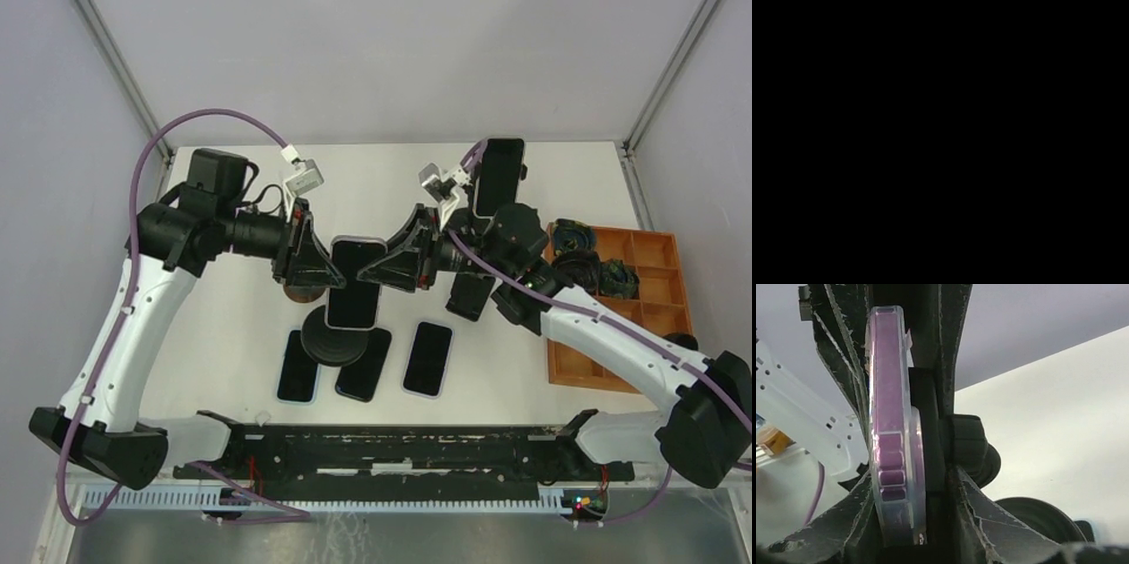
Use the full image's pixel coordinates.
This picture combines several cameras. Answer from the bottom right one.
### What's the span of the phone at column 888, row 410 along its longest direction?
7.8 centimeters

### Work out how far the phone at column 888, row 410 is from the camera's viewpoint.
10.3 centimeters

